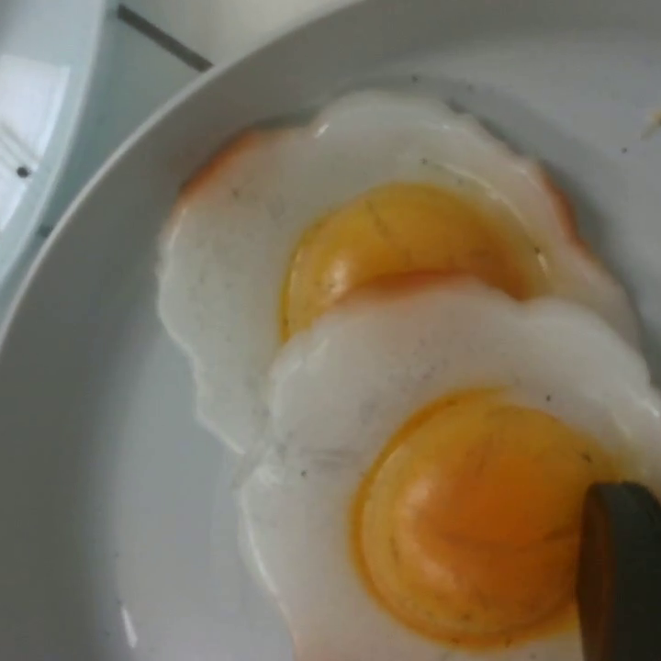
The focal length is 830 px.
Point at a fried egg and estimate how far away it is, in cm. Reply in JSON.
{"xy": [383, 198], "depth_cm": 13.3}
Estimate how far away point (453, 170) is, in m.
0.133
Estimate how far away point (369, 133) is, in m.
0.134
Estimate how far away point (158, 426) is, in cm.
15.1
